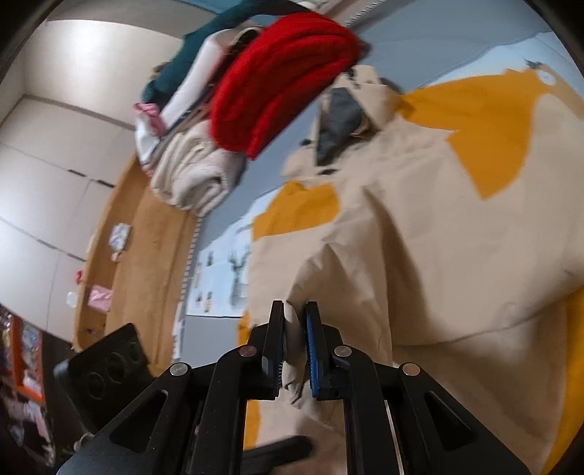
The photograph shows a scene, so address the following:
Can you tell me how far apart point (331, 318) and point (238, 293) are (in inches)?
17.97

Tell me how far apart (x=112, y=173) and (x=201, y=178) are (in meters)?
0.833

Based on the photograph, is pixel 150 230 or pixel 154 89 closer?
pixel 154 89

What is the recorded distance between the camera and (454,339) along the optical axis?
0.138m

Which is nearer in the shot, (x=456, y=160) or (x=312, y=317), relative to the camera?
(x=312, y=317)

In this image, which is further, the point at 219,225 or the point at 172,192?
the point at 172,192

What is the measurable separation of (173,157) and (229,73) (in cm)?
50.5

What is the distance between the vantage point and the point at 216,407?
48 mm

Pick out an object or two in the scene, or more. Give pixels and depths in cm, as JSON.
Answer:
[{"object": "jacket", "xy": [438, 255], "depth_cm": 17.4}, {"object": "beige sleeve fabric", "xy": [292, 318], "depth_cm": 10.5}, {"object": "printed deer sheet", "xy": [233, 270], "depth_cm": 62.1}]

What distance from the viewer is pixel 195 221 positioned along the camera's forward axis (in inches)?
49.95

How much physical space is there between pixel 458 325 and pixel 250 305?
359 mm

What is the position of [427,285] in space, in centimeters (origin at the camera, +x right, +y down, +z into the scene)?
(12.0, 3.4, 17.4)

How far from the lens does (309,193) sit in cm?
36.0

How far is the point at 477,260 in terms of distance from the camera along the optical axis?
0.142 metres

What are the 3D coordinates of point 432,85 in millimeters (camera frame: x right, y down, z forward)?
(223, -258, 236)

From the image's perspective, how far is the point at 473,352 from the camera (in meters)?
0.122

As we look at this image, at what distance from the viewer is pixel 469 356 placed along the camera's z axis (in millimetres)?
123

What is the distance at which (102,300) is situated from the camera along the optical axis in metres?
0.826
